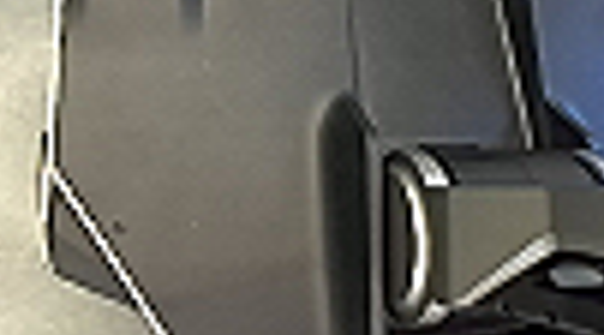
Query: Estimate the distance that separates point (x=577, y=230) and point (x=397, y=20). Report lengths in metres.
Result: Around 0.314 metres, point to point.
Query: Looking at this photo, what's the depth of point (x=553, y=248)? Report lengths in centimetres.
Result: Maybe 27.4 centimetres.
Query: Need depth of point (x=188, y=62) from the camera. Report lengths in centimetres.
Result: 42.5 centimetres from the camera.
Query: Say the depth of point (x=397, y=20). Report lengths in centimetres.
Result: About 51.6 centimetres.
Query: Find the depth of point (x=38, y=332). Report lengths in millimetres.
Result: It's roughly 701 millimetres from the lens.
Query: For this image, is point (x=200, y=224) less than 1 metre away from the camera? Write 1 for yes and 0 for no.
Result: 1
